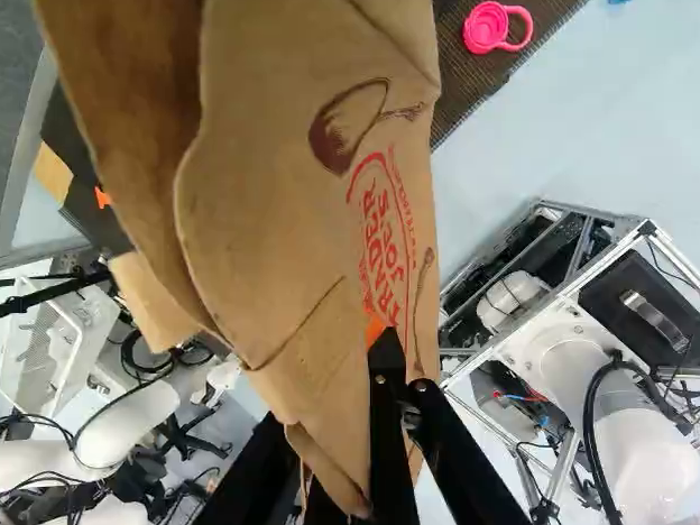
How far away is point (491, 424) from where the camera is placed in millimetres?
691

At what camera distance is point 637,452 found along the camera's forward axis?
0.303 m

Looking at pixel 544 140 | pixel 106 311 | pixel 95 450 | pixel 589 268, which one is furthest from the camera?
pixel 544 140

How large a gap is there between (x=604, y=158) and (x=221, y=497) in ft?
4.152

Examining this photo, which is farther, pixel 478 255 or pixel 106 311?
pixel 478 255

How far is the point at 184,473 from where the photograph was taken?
205.2 cm

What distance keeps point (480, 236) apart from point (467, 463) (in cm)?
108.1

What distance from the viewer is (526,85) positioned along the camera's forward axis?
87.7cm

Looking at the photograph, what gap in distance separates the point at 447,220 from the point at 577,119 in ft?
1.698

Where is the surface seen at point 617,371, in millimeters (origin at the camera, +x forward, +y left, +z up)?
(423, -456, -187)

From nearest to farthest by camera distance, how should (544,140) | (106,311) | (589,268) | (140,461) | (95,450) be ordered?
(589,268)
(95,450)
(106,311)
(544,140)
(140,461)

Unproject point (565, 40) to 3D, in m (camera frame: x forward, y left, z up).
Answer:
(0.820, -0.681, 0.700)

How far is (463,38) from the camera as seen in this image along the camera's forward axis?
36.0 cm

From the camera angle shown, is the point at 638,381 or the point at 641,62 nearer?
the point at 638,381

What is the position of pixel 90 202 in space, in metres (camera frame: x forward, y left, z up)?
(0.620, 0.582, 0.134)

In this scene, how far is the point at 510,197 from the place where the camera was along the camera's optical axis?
978mm

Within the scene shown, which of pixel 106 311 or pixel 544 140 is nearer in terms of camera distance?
pixel 106 311

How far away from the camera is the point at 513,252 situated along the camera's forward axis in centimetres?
96.8

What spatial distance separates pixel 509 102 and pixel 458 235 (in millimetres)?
475

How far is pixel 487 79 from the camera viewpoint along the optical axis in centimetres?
36.8

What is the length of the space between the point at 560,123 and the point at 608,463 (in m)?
0.990

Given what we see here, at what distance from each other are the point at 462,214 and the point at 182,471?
2.721 metres

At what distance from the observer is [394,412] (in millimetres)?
110
